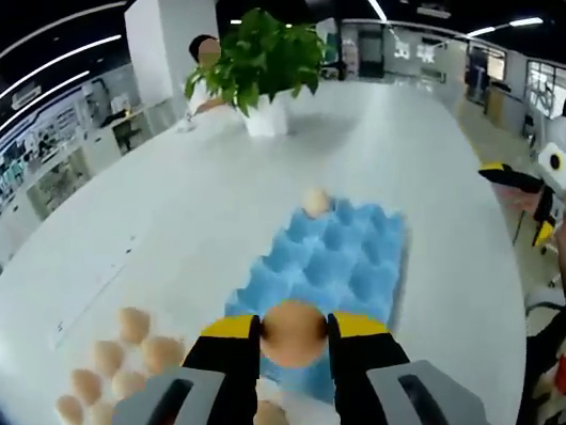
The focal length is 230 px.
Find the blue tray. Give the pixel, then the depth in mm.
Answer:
[329, 272], 221 mm

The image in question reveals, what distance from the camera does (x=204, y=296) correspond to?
0.819ft

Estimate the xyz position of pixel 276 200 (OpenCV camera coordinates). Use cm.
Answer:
(-1.2, -2.1, 38.1)

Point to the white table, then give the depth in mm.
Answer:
[154, 226], 364 mm

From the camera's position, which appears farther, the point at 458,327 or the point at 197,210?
the point at 197,210

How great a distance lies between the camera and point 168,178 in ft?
1.643

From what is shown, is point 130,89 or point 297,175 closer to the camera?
point 297,175

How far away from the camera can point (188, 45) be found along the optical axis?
7.509 ft

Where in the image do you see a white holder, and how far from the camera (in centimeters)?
[268, 116], 57.2 centimeters

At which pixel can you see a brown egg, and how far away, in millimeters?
[295, 333], 97 millimeters

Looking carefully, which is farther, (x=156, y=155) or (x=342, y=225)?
(x=156, y=155)

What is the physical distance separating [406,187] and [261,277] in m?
0.305

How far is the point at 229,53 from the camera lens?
430mm

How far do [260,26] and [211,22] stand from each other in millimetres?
3284

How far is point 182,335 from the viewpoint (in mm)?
179

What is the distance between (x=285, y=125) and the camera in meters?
0.614

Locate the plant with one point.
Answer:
(258, 52)

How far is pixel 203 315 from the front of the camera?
9.01 inches

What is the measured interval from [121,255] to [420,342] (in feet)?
1.463

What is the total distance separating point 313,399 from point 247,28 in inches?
25.04

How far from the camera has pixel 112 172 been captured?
24.68 inches

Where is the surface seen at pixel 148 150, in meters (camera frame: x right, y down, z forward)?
(-0.507, -0.232, 0.724)
